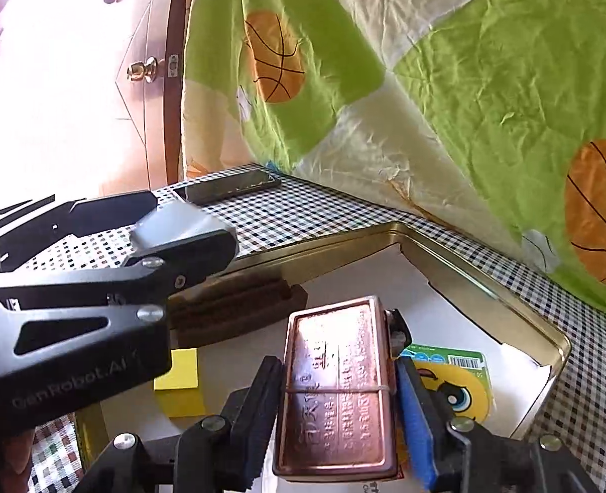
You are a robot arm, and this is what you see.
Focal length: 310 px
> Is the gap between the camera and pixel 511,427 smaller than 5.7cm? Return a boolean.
False
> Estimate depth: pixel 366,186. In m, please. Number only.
0.434
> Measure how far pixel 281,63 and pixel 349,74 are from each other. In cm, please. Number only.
11.5
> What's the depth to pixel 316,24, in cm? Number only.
36.5
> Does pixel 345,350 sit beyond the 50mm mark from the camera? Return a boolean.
True
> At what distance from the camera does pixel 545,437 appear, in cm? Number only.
5.1
